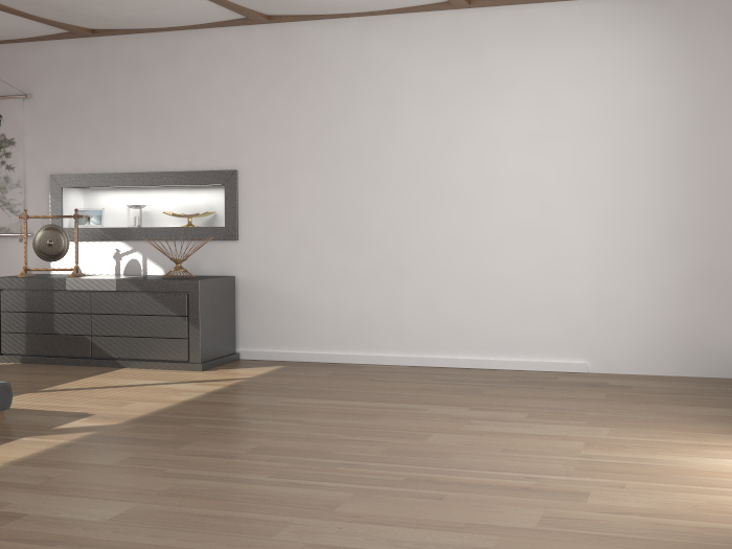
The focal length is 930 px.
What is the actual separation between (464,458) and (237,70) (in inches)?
152

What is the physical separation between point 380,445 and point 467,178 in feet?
8.39

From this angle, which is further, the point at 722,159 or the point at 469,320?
the point at 469,320

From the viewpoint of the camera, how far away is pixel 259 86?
6654 mm

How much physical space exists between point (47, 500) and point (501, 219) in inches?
140

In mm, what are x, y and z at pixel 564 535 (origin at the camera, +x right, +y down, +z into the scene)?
(617, 812, 2895)

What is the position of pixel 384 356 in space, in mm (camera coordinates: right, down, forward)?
(128, 560, 6419)

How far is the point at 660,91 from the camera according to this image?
5.71 meters

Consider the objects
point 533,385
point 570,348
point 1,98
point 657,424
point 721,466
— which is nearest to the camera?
point 721,466

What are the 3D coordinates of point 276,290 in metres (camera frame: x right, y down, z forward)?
(-0.64, 0.11, 6.69)

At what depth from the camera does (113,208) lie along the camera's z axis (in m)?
7.42

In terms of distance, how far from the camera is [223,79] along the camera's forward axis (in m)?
6.75

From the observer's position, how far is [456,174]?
6.19 m

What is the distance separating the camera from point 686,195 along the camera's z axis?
5691 mm

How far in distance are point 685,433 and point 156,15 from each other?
409cm

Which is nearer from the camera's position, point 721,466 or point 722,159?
point 721,466

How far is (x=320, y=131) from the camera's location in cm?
651

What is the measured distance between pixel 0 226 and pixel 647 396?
5.13 metres

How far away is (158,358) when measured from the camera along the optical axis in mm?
6402

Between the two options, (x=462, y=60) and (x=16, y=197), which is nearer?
(x=462, y=60)

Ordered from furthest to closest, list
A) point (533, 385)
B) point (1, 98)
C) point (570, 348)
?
1. point (1, 98)
2. point (570, 348)
3. point (533, 385)

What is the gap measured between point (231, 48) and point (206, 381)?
2.44 m

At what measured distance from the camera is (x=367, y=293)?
6.46 meters
